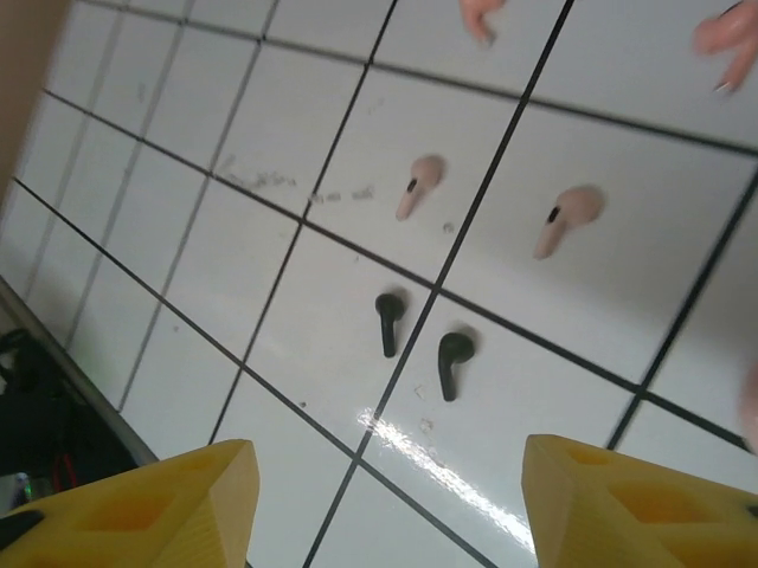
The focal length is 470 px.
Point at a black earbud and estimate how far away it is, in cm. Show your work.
Pixel: (391, 308)
Opposite edges: (390, 294), (390, 356)
Size in pixels = 356 - 294 = 62 px
Real size ≈ 3.2 cm
Depth = focal length * real size / size in pixels = 470 * 3.2 / 62 = 24.3 cm
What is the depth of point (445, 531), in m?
0.22
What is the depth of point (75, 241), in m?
0.42
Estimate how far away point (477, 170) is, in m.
0.23
